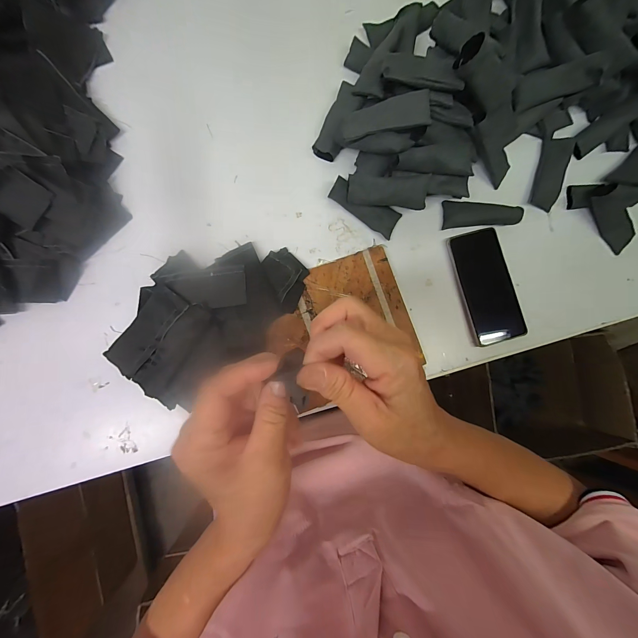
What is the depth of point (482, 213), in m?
0.401
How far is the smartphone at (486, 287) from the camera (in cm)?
41.8
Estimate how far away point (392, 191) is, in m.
0.377
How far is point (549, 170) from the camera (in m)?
0.418
